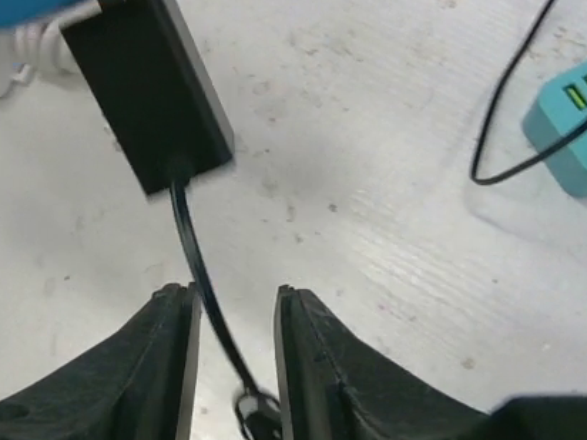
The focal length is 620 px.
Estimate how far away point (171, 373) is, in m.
0.107
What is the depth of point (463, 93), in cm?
30.4
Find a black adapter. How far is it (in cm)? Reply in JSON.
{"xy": [133, 47], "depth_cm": 14.1}
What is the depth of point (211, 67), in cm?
33.8
